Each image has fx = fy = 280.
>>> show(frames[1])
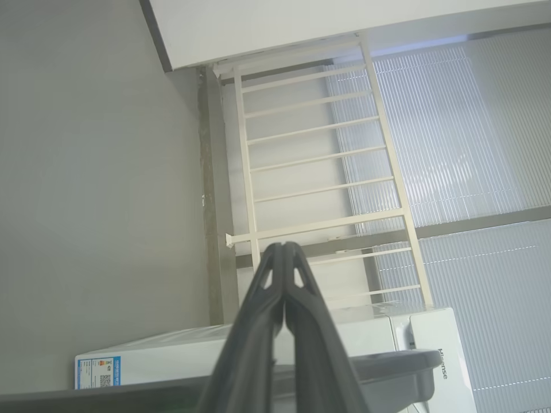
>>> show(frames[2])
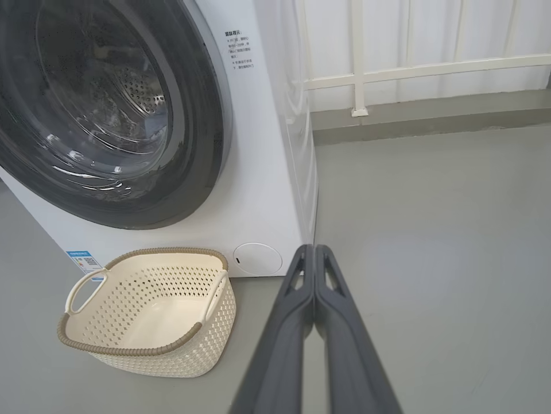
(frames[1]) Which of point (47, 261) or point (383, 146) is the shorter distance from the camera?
Of the two, point (47, 261) and point (383, 146), the one nearest the camera is point (47, 261).
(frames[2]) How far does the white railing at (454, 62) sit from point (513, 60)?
The segment joining point (513, 60) and the white railing at (454, 62) has a length of 0.23 meters.
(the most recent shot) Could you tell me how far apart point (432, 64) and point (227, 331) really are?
The 3D distance between point (432, 64) and point (227, 331) comes to 1.17 meters.
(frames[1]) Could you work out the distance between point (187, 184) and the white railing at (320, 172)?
As the crow flies, point (187, 184) to the white railing at (320, 172) is 0.62 meters.
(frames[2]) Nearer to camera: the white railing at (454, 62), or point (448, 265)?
When the white railing at (454, 62) and point (448, 265) are compared by distance to the camera, the closer is point (448, 265).
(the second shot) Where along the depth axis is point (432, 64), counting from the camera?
Seen from the camera, point (432, 64) lies at a depth of 1.04 meters.
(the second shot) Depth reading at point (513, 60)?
The depth at point (513, 60) is 0.97 meters.
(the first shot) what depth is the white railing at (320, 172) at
Measured from the camera, the white railing at (320, 172) is 1.35 meters away.
